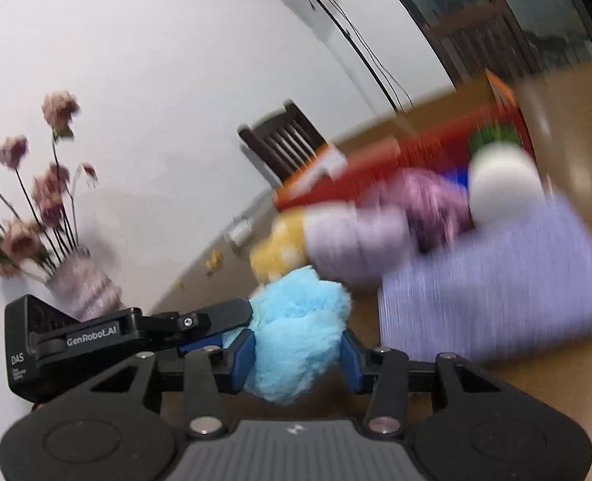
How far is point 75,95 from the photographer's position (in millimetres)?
643

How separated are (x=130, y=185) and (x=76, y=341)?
0.73 metres

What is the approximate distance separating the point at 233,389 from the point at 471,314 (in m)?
0.12

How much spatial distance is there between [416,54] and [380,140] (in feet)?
5.10

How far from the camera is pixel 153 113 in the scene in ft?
2.71

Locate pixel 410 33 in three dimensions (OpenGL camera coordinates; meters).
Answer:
(0.699, 1.301, -1.461)

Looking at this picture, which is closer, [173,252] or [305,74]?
[173,252]

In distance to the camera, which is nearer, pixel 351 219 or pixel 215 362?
pixel 215 362

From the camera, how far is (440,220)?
0.22 m

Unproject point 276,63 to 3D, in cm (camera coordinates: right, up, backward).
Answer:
(-9.5, 88.9, -133.4)

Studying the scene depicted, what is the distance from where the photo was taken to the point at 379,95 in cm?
183.3

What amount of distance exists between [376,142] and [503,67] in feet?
3.38

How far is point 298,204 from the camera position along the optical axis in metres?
0.39

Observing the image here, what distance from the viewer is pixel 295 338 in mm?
131

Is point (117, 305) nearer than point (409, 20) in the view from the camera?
Yes

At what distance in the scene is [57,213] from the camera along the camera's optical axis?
0.44 metres

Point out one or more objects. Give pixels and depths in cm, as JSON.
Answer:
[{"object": "purple pouch", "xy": [496, 291], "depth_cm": 12.1}, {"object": "dark chair", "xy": [288, 137], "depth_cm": 117.5}, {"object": "white ball", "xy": [504, 185], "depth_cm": 16.7}]

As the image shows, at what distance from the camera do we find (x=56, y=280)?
0.47m
